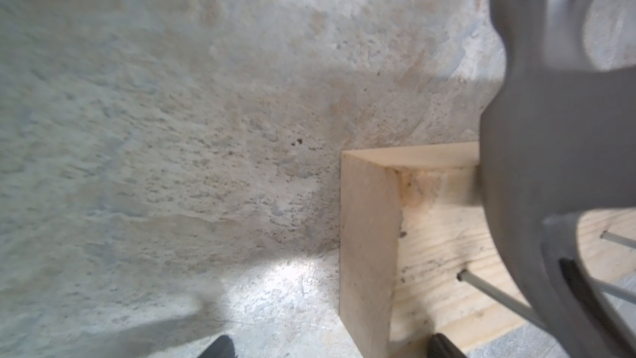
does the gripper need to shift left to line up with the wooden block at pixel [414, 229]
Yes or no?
No
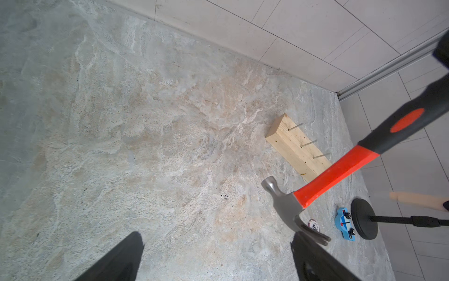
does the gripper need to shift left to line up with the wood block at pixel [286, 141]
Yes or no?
No
